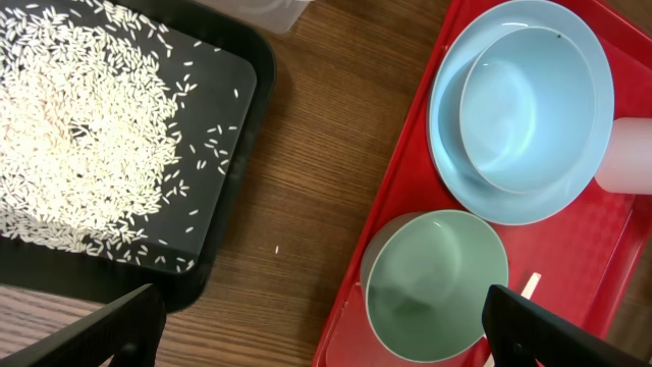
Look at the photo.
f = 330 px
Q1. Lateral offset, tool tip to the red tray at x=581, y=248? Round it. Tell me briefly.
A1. Roughly 0.26 m right for the red tray at x=581, y=248.

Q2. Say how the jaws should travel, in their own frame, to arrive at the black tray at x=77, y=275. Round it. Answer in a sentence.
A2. In the end effector's own frame, reaching the black tray at x=77, y=275 takes a move of 0.16 m left, 0.07 m down and 0.09 m forward.

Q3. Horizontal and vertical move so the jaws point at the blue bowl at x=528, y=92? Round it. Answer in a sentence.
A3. The move is 0.18 m right and 0.02 m up.

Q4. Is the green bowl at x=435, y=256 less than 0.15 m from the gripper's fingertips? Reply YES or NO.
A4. NO

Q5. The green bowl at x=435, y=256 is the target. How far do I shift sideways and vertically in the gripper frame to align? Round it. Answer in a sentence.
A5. The in-plane displacement from the gripper axis to the green bowl at x=435, y=256 amounts to 0.10 m right and 0.11 m down.

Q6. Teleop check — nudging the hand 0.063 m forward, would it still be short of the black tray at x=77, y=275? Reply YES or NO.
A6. YES

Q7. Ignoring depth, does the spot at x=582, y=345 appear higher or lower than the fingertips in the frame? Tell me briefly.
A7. In the frame, the spot at x=582, y=345 appears lower than the fingertips.

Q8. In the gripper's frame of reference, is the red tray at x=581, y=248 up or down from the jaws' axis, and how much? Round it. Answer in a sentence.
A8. In gripper coordinates, the vertical correction needed to align with the red tray at x=581, y=248 is 0.13 m down.

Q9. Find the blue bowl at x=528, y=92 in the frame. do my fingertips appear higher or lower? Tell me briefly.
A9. The fingertips are lower in the frame.

